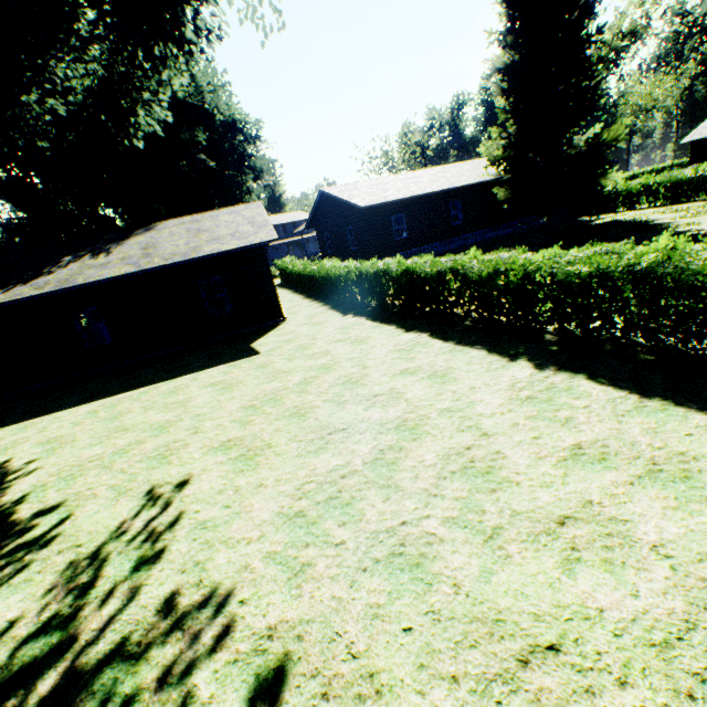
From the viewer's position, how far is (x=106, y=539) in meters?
4.80

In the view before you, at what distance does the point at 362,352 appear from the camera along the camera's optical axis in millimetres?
9734

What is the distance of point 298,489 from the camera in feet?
16.0

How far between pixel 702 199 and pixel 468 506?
106ft

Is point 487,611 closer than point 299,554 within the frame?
Yes

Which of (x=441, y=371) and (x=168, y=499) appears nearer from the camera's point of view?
(x=168, y=499)

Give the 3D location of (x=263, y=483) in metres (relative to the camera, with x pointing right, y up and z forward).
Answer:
(-1.32, -1.91, 5.20)

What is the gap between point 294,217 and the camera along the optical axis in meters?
73.2

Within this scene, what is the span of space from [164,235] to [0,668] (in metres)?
16.5

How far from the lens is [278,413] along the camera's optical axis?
288 inches

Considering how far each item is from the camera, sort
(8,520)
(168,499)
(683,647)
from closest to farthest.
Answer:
1. (683,647)
2. (168,499)
3. (8,520)

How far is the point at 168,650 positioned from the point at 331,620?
1.52m

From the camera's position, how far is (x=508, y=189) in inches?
961

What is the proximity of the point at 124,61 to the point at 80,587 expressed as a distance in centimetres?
1355

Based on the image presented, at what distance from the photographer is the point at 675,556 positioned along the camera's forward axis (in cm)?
297

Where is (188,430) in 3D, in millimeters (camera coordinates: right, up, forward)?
(-3522, -1637, 7539)

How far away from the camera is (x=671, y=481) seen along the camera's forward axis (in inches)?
144

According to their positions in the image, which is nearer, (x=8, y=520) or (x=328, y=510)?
(x=328, y=510)

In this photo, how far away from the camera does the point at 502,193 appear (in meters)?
24.3

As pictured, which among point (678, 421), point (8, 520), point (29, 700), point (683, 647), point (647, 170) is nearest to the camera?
point (683, 647)

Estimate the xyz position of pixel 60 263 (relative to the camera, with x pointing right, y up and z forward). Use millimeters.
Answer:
(-12594, 3866, 15180)

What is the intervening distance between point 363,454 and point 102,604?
3.45m

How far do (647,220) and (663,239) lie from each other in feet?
65.2
